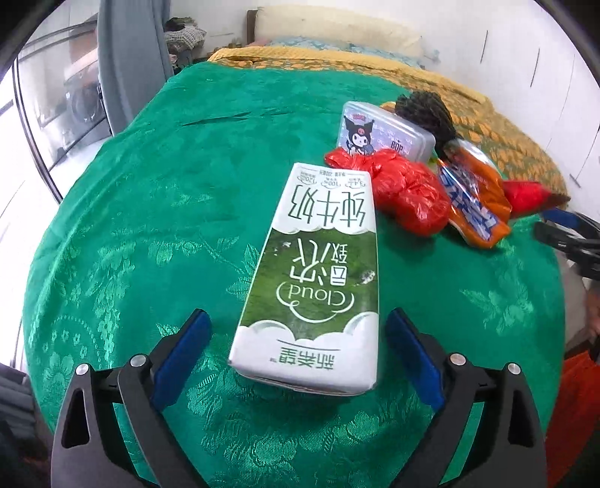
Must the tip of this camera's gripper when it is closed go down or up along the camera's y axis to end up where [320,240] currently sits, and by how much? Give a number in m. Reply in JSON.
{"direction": "up", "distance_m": 0.040}

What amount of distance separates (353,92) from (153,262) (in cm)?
51.4

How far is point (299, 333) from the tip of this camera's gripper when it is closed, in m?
0.057

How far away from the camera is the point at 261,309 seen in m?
0.078

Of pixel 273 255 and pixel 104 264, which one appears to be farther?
pixel 104 264

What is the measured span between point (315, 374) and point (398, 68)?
1.450m

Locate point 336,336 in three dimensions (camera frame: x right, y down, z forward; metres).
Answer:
(0.013, 0.028, 0.073)

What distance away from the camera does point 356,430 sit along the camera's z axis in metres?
0.082

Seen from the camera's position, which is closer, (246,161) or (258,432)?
(258,432)

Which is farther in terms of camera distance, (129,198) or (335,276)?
(129,198)

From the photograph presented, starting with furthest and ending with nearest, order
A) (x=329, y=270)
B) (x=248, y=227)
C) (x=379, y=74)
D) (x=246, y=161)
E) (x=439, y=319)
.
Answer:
(x=379, y=74) > (x=246, y=161) > (x=248, y=227) > (x=439, y=319) > (x=329, y=270)

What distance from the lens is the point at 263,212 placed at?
0.165 metres

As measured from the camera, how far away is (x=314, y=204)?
0.370 feet

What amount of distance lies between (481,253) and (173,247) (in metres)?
0.245

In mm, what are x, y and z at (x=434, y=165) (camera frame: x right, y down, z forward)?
(140, -89, 195)

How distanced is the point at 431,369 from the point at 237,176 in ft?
0.646

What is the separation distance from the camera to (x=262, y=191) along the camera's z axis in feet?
0.592

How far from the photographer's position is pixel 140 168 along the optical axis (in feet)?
0.668

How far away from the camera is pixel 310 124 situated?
0.892ft

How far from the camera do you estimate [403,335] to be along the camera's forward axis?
0.300ft

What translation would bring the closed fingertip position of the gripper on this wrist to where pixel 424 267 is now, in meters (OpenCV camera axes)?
(0.086, -0.024, 0.010)

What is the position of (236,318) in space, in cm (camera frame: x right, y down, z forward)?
(-3.3, 3.5, 11.6)

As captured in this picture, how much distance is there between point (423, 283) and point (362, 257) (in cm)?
7.1

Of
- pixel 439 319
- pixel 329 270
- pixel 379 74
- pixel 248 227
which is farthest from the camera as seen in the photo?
pixel 379 74

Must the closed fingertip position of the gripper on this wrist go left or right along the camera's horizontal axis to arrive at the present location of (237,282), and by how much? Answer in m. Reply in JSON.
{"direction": "left", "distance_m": 0.035}

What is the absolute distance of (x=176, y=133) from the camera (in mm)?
254

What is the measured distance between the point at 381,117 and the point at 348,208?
12.3 centimetres
